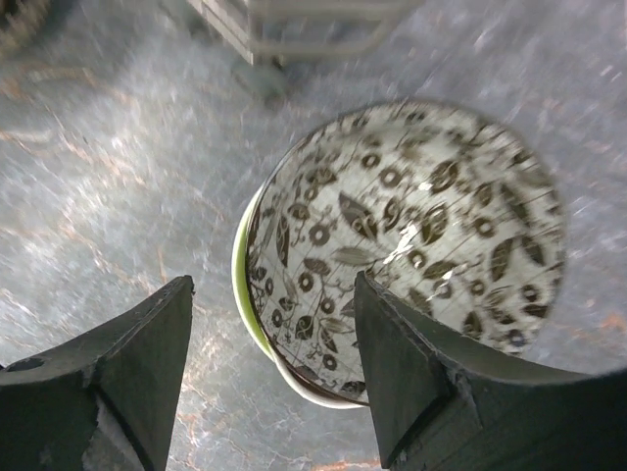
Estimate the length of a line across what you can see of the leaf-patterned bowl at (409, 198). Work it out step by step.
Real size ≈ 11.6 cm
Edge pixels: (249, 293), (555, 194)
Size in the image = √((555 − 249)² + (293 − 194)²) = 322 px
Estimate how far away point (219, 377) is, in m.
0.260
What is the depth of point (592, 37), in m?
0.242
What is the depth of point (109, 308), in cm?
25.2
